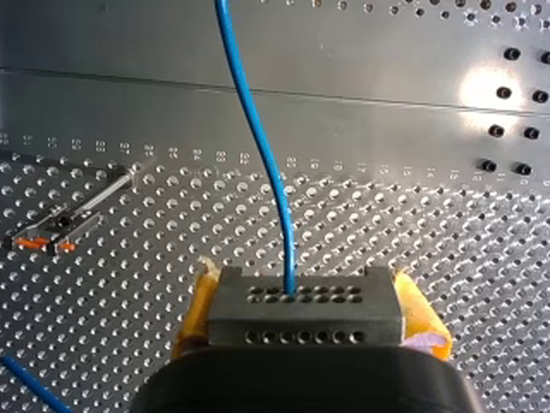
The spot at pixel (x=220, y=98) sits 42.7 centimetres from the camera.
Seen from the camera, the spot at pixel (x=349, y=243) lies at a depth of 45.9 centimetres.
As far as I can tell, the spot at pixel (x=282, y=64) is 41.7 centimetres from the camera.
Measured from the camera, the spot at pixel (x=213, y=21) is 41.0 centimetres away.
